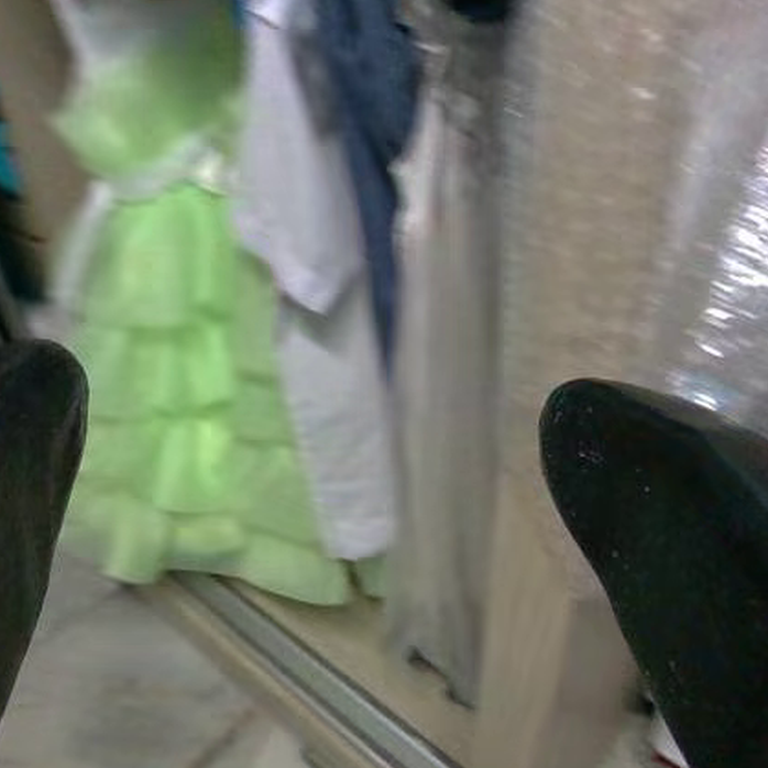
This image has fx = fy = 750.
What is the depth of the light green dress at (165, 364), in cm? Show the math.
True size ≈ 49.4 cm
Edge pixels: (106, 67), (207, 570)
Size in the image = sqrt((207 - 106)^2 + (570 - 67)^2) = 513 px
Depth = focal length * true size / size in the image = 750 * 49.4 / 513 = 72.2 cm
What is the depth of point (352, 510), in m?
0.571
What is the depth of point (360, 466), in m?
0.547
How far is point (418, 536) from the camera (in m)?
0.520
